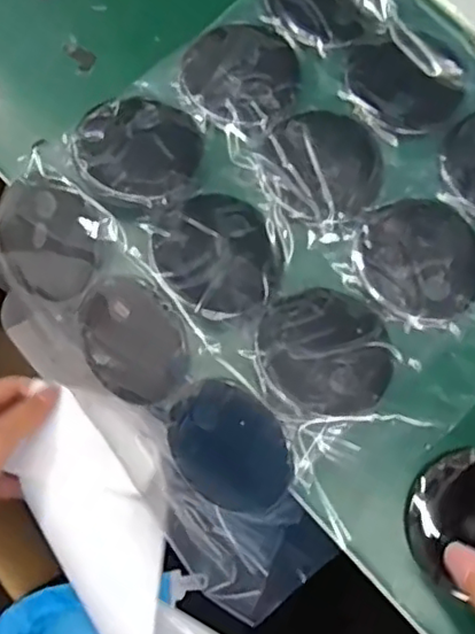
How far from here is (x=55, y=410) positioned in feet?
1.58

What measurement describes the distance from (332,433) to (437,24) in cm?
27.7

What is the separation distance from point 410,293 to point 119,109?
208mm

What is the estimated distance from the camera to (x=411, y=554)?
0.35m

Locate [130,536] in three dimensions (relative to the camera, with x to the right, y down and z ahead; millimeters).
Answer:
(-69, 142, 435)

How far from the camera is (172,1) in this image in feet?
1.46

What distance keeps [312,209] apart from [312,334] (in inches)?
3.10

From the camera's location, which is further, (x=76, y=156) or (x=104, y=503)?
(x=104, y=503)

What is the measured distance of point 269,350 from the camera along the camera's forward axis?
36.2cm

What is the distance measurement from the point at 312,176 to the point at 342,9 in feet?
0.41

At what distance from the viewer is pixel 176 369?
0.37 meters

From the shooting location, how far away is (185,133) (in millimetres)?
405

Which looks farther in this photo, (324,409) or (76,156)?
(76,156)

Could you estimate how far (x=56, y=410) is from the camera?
0.48 metres

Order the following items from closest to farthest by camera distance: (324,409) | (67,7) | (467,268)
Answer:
(324,409)
(467,268)
(67,7)

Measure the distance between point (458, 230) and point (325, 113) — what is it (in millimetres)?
111

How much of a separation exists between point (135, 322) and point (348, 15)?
24.8cm

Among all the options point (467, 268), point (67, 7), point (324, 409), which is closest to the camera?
point (324, 409)

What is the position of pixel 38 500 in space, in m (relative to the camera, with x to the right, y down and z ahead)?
(-0.137, 0.126, 0.463)

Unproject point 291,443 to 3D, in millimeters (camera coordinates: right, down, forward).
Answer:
(29, 67, 351)

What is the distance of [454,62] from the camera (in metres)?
0.41

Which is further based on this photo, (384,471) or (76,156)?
(76,156)

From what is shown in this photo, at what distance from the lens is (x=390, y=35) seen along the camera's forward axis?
423mm
